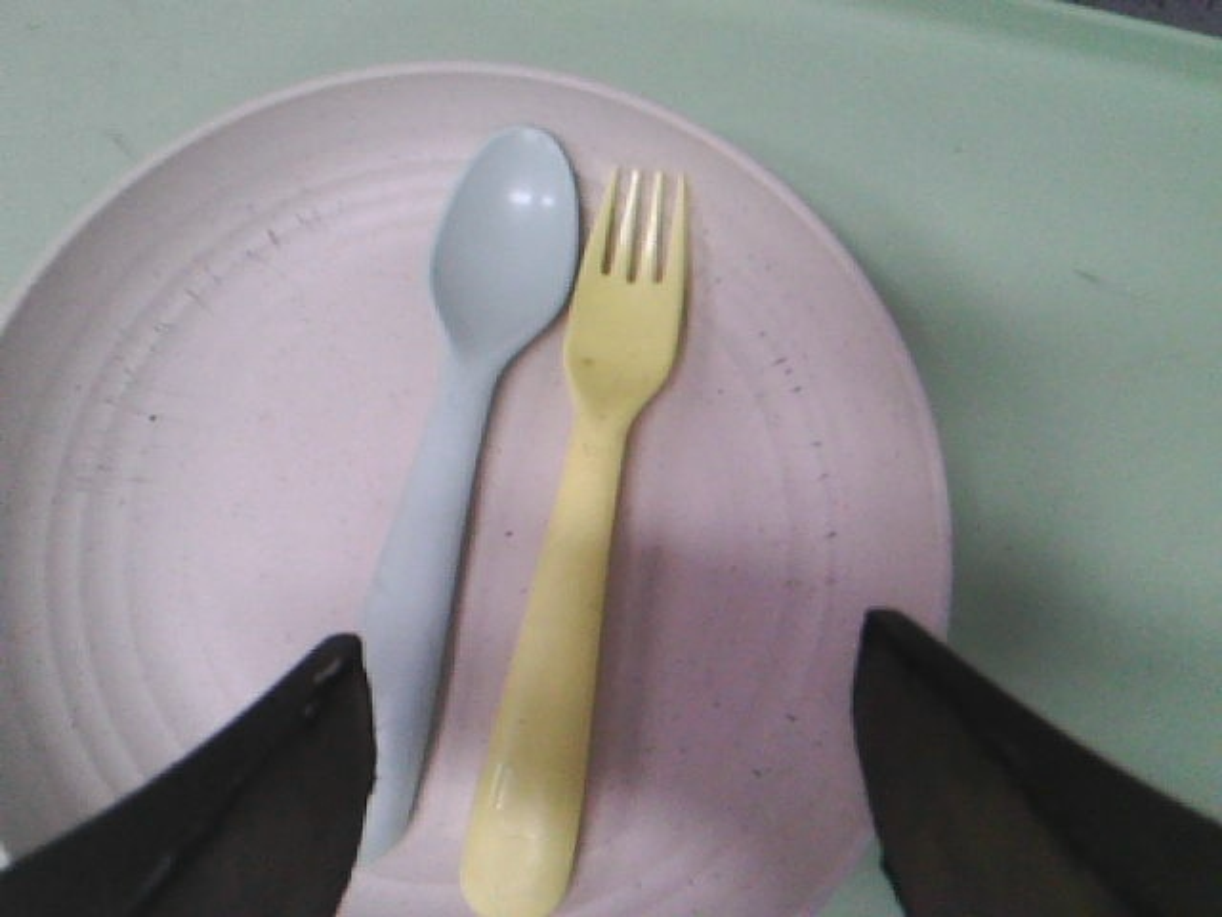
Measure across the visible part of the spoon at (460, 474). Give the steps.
True size ≈ 15.9 cm
Edges: (386, 849), (530, 128)
Size in the image = √((530 − 386)² + (849 − 128)²) = 735 px
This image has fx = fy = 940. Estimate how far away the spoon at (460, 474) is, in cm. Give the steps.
Depth = focal length × true size ÷ size in the image = 940 × 15.9 ÷ 735 = 20.3 cm
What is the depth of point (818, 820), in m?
0.183
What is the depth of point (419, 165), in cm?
22.3
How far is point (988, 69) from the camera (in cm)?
23.5
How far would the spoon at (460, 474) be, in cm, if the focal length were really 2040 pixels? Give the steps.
Depth = focal length × true size ÷ size in the image = 2040 × 15.9 ÷ 735 = 44.1 cm
